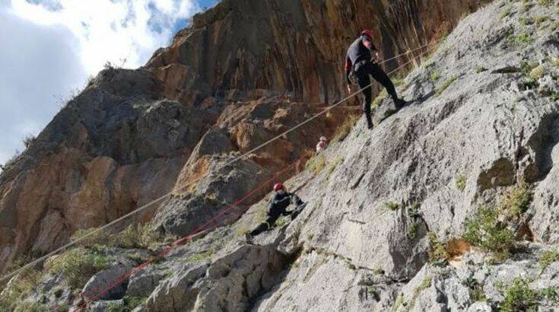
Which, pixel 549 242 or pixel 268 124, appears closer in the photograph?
pixel 549 242

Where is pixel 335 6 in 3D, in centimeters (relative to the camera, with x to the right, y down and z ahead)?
(240, -639, 2469)

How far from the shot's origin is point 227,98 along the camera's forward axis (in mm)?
26797

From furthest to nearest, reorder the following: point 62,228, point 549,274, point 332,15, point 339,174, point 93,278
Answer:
point 332,15, point 62,228, point 93,278, point 339,174, point 549,274

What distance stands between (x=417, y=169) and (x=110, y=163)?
16.3 metres

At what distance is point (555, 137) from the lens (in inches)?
280

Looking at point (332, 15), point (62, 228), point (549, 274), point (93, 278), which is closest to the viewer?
point (549, 274)

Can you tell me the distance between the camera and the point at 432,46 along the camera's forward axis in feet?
61.6

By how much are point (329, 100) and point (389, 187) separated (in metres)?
16.8

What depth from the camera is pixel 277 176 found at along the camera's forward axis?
746 inches

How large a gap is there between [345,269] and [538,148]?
3.13 metres

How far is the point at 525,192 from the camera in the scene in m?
6.78

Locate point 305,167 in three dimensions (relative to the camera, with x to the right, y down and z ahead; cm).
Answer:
(84, 36, 1875)

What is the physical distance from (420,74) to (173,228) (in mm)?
8603

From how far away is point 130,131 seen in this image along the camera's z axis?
78.1 feet

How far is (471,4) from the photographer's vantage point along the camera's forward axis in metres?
19.5

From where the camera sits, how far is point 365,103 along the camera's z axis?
11664 mm

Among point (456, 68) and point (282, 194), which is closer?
point (456, 68)

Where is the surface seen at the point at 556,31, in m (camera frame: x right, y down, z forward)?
(4.82, -2.17, 10.06)

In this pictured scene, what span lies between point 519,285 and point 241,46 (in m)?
24.3

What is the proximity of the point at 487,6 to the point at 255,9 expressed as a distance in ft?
55.0

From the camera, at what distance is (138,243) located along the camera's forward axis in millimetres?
15453

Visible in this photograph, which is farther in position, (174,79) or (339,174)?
(174,79)
